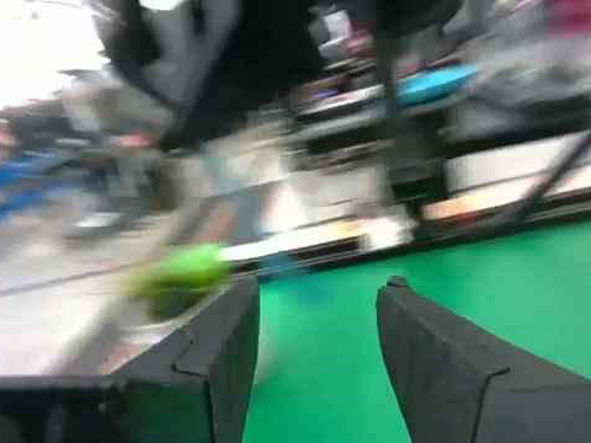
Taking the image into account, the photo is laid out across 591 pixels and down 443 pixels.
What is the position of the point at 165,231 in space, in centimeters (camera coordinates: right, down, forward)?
(-125.9, 10.1, 381.2)

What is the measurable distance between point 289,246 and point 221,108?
62.0cm

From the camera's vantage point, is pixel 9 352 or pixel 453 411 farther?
pixel 9 352

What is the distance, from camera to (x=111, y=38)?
20.5 centimetres

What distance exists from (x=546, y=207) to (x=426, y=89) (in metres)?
0.40

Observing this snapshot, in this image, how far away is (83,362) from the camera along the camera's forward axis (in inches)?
87.38

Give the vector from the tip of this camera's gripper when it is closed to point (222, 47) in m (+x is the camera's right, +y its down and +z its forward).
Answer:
(-0.035, -0.088, 0.046)

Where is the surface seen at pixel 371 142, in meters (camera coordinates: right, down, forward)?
(0.191, -0.202, 1.021)

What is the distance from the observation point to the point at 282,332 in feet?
1.79

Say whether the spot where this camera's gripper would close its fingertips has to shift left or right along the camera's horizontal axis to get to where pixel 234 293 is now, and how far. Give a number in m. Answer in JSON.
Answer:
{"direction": "left", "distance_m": 0.020}

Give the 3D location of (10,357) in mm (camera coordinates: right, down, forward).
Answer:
(-1870, 892, 2514)

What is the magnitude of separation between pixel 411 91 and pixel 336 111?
0.858 feet

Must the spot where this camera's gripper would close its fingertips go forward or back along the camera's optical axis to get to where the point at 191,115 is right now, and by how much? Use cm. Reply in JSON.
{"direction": "forward", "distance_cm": 4.4}

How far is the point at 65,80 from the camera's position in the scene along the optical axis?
160.53 inches

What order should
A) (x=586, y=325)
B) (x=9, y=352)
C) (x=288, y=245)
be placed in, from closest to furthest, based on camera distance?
(x=586, y=325), (x=288, y=245), (x=9, y=352)

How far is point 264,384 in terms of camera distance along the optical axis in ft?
1.53

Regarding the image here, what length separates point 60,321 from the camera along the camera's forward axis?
2.75 meters

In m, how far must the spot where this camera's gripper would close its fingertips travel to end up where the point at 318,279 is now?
0.54

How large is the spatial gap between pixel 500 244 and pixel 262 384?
0.39 metres

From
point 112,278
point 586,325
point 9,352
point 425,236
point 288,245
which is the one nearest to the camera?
point 586,325

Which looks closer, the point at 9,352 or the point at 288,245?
the point at 288,245

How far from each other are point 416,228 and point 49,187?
4778mm

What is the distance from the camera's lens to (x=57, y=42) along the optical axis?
13.000ft

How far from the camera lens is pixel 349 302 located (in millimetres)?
568

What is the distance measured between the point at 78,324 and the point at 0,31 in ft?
10.57

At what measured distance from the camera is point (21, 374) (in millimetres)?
2284

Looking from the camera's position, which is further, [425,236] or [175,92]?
[425,236]
